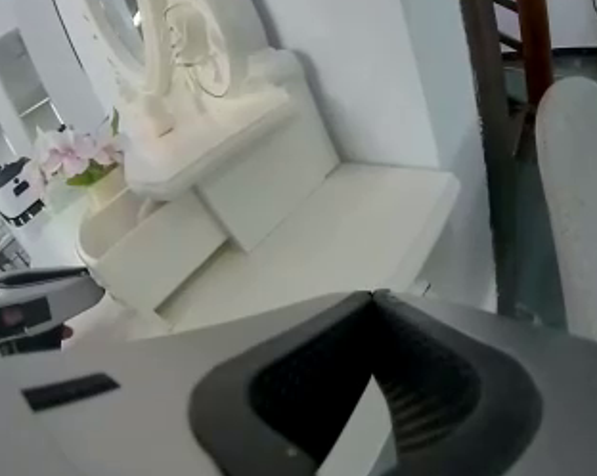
What's the depth of point <546, 12> in this frame?
(A) 28 cm
(B) 46 cm
(C) 77 cm
(D) 17 cm
C

what's the real distance point <243, 44> to point <546, 12>
(A) 322 cm
(B) 160 cm
B

Straight-line distance, point <119, 23> to point <242, 85>?
(A) 131 cm
(B) 84 cm
(C) 54 cm
C

quick check: point <119, 23> or point <243, 44> closer to cam?
(A) point <243, 44>
(B) point <119, 23>
A

Please tell me the depth of point <242, 85> as seen from the camera.
(A) 18 cm
(B) 37 cm
(C) 52 cm
(D) 26 cm
D

farther from camera: point <578, 151> or point <546, 333>?
(A) point <546, 333>
(B) point <578, 151>
B

Quick one: depth of point <309, 276>?
(A) 21 cm
(B) 41 cm
A

